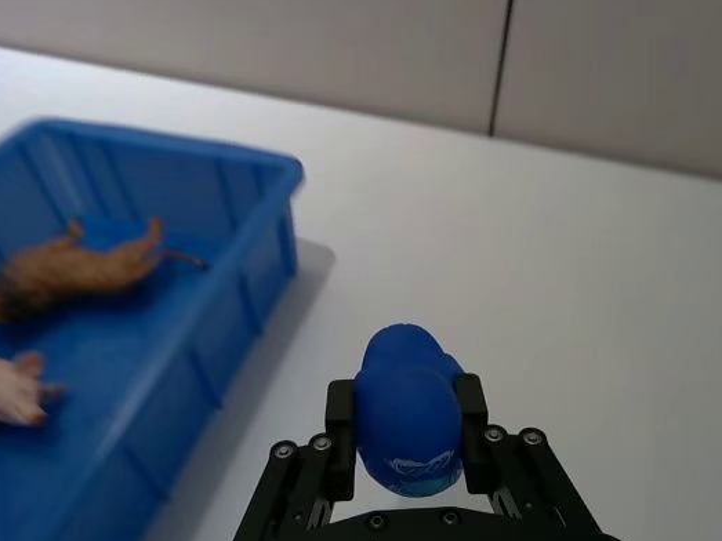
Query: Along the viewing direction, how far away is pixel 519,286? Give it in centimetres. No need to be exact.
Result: About 32 centimetres from the camera.
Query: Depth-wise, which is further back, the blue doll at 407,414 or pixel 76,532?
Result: Pixel 76,532, it's more distant.
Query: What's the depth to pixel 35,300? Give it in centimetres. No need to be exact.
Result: The camera is 30 centimetres from pixel 35,300.
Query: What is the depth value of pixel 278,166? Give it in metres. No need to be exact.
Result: Pixel 278,166 sits about 0.30 metres away.
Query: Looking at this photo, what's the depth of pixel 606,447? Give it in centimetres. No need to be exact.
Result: Its depth is about 25 centimetres.
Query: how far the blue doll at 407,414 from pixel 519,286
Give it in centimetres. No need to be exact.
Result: About 19 centimetres apart.
